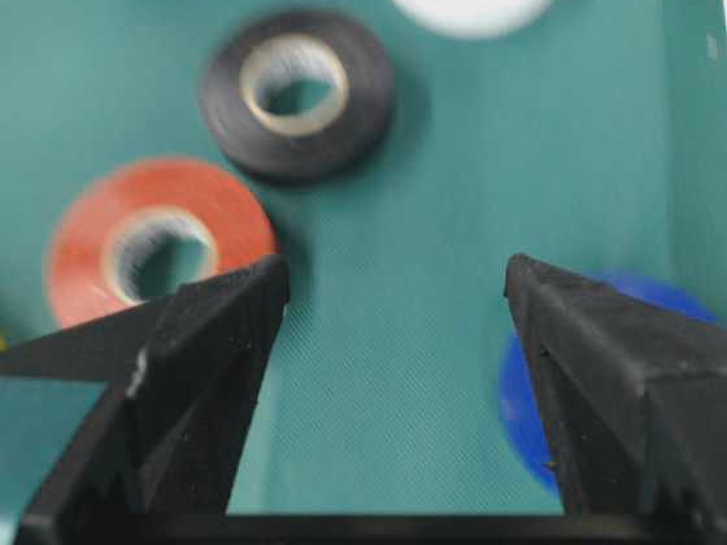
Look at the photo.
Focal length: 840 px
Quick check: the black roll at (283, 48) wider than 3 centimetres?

Yes.

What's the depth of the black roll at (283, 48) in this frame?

Approx. 12.2 inches.

